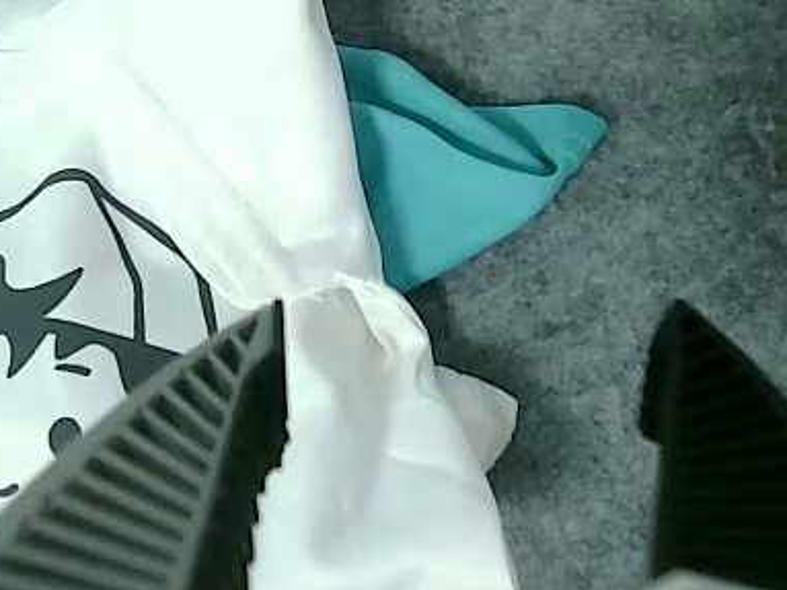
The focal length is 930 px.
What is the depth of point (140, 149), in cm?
28.1
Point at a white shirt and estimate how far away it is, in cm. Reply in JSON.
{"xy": [38, 284], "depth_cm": 26.6}
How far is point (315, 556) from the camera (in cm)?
22.8
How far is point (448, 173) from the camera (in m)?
0.279
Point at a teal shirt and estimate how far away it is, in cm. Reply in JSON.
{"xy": [457, 171], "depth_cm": 27.8}
